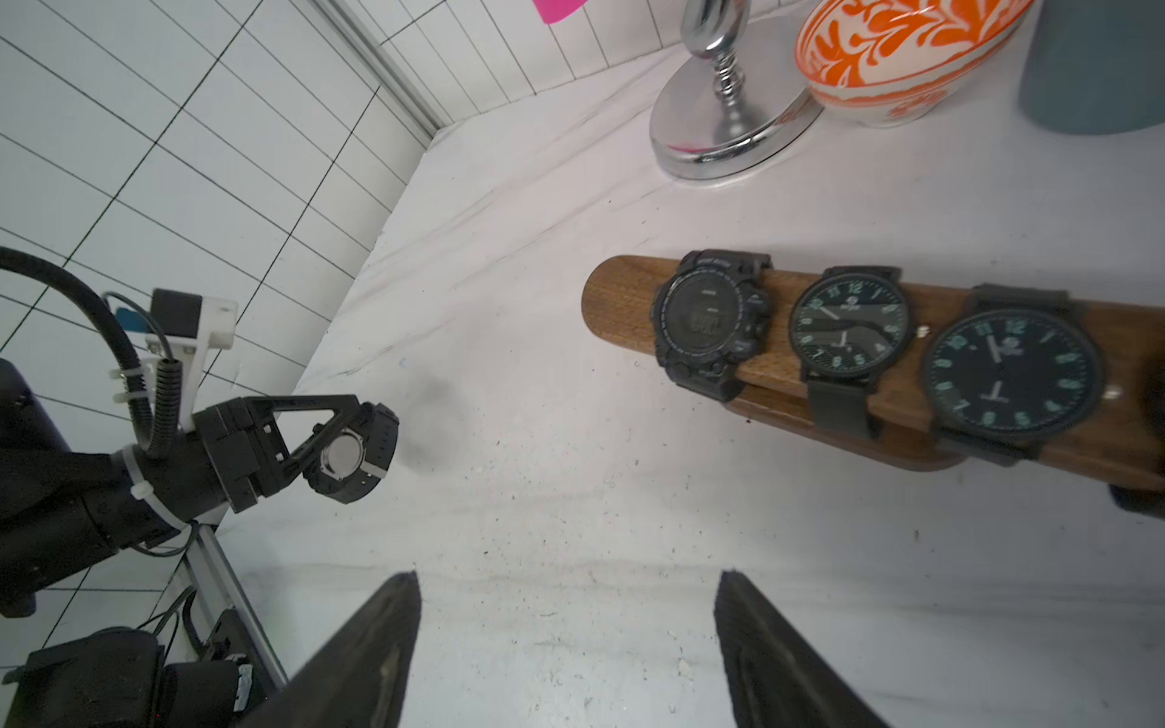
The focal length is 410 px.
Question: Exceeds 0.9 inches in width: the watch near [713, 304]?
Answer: yes

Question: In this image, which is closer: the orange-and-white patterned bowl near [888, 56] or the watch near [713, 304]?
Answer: watch

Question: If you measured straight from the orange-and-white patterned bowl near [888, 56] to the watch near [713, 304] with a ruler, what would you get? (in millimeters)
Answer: 250

